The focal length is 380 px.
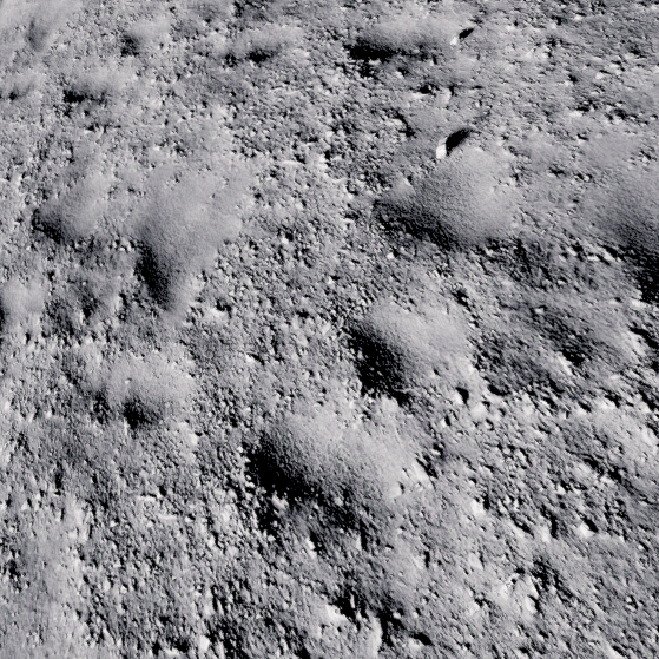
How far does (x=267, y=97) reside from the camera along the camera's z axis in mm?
4123

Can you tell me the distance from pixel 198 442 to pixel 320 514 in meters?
1.08

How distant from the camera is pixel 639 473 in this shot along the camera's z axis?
6.66ft

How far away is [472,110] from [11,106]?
6521 mm

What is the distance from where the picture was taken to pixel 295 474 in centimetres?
256

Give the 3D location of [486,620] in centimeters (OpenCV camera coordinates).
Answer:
(85, 157, 198)

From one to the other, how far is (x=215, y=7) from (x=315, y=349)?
5.09 metres

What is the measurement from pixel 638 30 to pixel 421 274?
277 centimetres

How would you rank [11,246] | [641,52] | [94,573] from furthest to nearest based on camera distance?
1. [11,246]
2. [641,52]
3. [94,573]

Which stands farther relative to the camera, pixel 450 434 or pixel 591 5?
pixel 591 5

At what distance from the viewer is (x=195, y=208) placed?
3812 mm

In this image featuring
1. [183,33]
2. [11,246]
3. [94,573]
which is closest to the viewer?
[94,573]

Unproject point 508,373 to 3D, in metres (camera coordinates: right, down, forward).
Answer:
(1.16, 0.29, 2.41)

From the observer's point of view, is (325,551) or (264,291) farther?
(264,291)

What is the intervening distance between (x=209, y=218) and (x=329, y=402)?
2.22m

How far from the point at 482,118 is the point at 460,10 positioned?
4.91 feet

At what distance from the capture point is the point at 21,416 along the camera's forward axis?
11.3 ft

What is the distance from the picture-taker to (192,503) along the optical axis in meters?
2.69

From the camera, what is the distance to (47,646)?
259 centimetres

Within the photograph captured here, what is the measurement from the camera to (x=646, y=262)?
7.96 feet

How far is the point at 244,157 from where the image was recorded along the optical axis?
3878mm

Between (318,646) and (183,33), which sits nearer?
(318,646)

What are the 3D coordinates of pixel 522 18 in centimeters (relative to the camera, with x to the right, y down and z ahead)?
(179, -286, 354)
